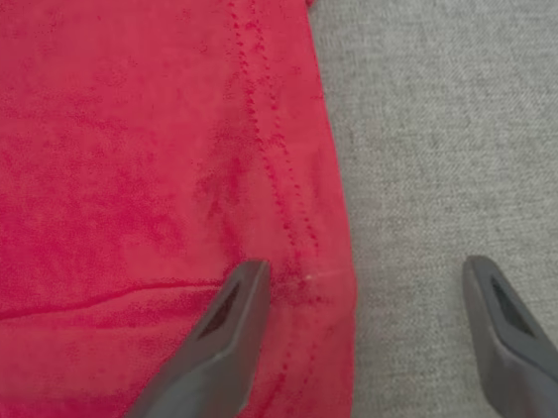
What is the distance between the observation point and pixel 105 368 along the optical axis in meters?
0.104

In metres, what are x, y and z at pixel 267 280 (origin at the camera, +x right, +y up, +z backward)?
(-0.002, -0.016, -0.107)

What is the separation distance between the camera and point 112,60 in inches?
5.31

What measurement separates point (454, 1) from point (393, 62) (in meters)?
0.031

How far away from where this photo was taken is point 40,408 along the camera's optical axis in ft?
0.334

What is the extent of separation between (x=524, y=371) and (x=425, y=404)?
38 millimetres

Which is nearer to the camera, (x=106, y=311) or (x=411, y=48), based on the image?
(x=106, y=311)

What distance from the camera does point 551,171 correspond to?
12.1 cm

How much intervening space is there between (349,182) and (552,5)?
0.296 ft

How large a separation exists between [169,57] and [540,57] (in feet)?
0.338

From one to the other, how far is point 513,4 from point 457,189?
0.068m

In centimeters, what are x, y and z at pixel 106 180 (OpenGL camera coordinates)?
(-3.9, 0.6, -12.4)

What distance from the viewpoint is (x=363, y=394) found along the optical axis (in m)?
0.106

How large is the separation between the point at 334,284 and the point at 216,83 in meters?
0.059

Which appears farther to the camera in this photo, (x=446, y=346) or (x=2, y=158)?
(x=2, y=158)

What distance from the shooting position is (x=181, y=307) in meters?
0.111

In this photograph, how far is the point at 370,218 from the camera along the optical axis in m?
0.121

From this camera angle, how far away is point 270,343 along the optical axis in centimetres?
10.8

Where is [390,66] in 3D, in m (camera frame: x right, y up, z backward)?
(0.032, 0.040, -0.139)

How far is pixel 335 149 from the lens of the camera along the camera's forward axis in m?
0.130

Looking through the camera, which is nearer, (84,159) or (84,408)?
(84,408)
